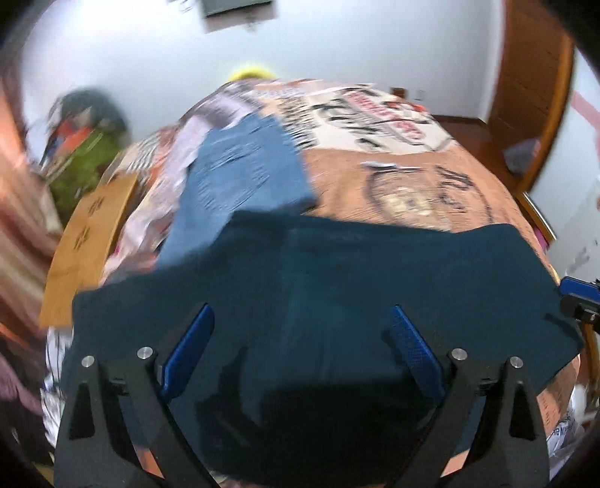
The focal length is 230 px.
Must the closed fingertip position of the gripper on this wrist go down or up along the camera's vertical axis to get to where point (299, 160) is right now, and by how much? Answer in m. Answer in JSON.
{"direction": "up", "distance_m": 0.147}

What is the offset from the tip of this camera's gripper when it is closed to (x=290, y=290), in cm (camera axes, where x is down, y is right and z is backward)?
(0.5, -0.9, -6.0)

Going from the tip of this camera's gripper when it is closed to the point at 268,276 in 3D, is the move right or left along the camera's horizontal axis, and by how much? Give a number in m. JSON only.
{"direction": "left", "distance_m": 0.028}

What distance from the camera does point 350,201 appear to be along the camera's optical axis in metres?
0.279

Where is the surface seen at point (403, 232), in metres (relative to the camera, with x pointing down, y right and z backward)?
(-0.010, 0.098, -0.205)

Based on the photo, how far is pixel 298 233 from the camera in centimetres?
21.8

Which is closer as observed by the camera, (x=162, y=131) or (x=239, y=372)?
(x=239, y=372)

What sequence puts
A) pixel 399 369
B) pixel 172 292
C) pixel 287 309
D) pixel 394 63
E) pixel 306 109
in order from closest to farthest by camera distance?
pixel 399 369, pixel 287 309, pixel 172 292, pixel 306 109, pixel 394 63

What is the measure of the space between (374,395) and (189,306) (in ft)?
0.569

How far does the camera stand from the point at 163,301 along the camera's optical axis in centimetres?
20.1

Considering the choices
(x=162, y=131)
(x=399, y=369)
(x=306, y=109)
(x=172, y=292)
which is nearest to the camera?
(x=399, y=369)

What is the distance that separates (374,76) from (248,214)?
159.6cm

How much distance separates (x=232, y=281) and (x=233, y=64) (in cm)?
141.4

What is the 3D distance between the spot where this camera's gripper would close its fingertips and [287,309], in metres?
0.055

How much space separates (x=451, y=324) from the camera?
5.86 inches

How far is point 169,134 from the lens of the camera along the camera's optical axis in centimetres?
74.4

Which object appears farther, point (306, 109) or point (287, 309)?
point (306, 109)

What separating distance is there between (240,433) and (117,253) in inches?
14.36

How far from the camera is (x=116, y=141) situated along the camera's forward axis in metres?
1.111

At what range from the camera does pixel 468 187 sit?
310 mm

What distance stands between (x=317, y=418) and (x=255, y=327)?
0.089m

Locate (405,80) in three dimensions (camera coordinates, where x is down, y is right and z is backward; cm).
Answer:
(-119.6, 76.9, -125.5)

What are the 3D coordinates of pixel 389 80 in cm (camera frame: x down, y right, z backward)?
(-115.8, 63.6, -125.6)

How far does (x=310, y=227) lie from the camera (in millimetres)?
219

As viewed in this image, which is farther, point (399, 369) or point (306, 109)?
point (306, 109)

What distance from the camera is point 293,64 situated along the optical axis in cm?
110.3

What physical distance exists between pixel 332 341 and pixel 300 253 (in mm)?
83
